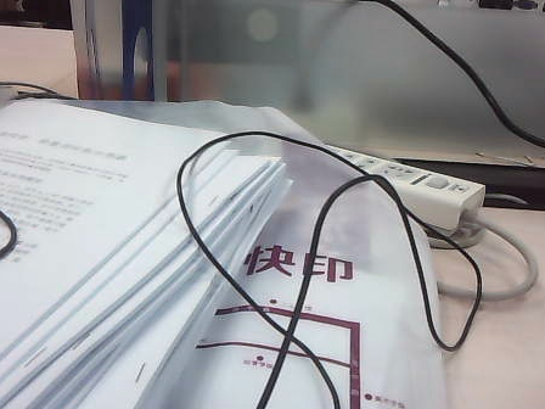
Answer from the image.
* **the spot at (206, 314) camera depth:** 28.8 centimeters
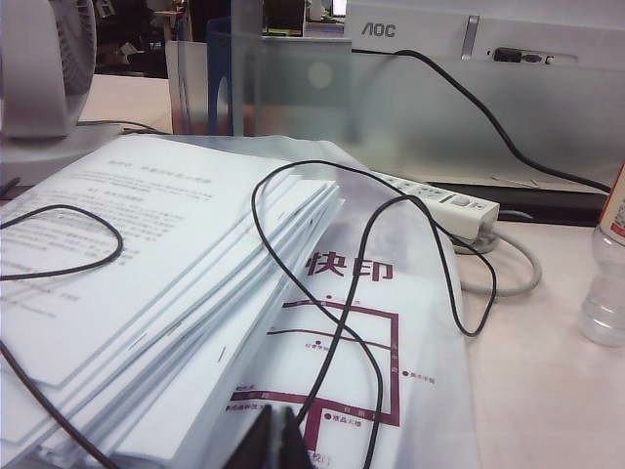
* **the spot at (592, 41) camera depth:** 69.9 centimeters
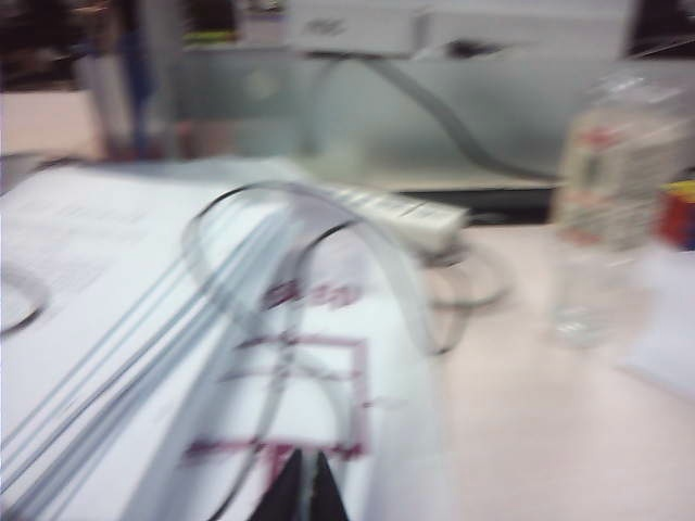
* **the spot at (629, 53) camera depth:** 80.0 centimeters
